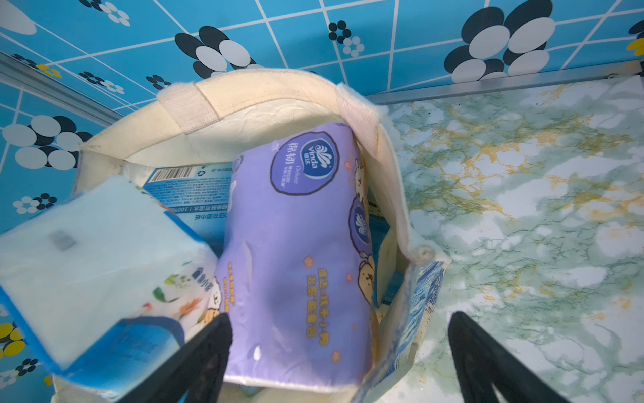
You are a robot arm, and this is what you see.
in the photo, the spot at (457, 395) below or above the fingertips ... below
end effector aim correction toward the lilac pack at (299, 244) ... 2 centimeters left / 1 centimeter up
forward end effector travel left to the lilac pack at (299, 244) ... 3 centimeters
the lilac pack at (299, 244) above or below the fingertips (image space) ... above
